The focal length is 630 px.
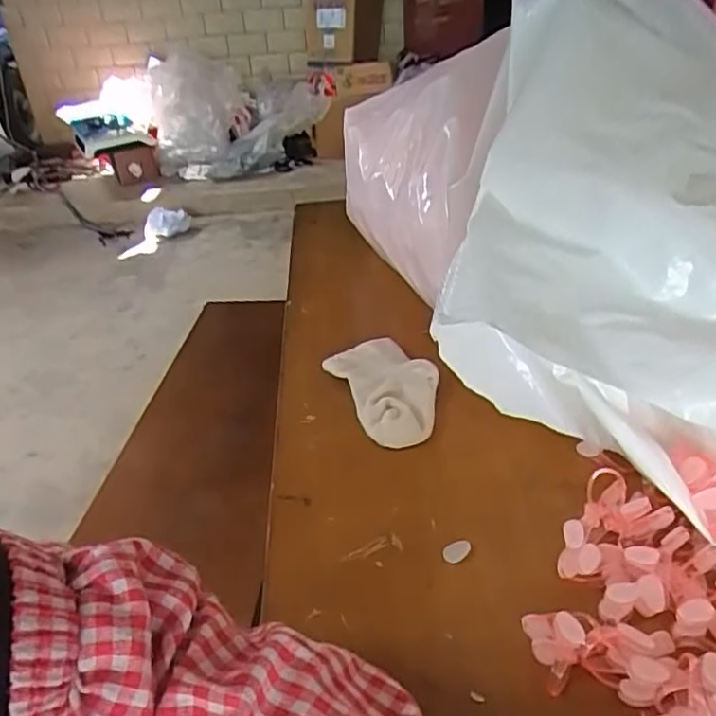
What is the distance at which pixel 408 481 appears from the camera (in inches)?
16.03

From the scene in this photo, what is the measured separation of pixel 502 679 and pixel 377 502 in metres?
0.127

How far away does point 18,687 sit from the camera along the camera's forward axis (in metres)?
0.197

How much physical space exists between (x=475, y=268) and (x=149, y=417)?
2.354 feet

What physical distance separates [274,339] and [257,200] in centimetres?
158.3

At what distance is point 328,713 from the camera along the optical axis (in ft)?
0.767

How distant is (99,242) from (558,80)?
229.3 cm

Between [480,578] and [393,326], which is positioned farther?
[393,326]

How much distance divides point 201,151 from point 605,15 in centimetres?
254.6

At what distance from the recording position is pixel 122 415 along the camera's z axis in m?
1.673

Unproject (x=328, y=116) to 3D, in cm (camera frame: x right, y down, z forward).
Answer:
(-12.0, -97.1, 254.1)

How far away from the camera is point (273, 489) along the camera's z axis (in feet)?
1.357

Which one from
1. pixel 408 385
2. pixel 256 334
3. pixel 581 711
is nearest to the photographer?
pixel 581 711

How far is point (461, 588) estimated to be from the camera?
34.3cm

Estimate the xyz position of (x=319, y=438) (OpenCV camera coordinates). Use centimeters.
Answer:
(-2.8, 5.8, 45.5)

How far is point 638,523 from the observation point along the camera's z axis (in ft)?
1.156

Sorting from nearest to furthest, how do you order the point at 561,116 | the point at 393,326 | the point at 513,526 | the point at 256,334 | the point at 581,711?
the point at 581,711 → the point at 561,116 → the point at 513,526 → the point at 393,326 → the point at 256,334

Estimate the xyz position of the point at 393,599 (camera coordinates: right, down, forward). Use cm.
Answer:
(1.9, 13.1, 34.4)

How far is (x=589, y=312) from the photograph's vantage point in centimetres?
29.2

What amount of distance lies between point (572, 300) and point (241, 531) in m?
0.573

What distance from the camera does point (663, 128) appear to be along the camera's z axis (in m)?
0.314

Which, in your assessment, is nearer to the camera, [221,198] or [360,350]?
[360,350]

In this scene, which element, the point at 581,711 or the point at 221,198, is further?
the point at 221,198
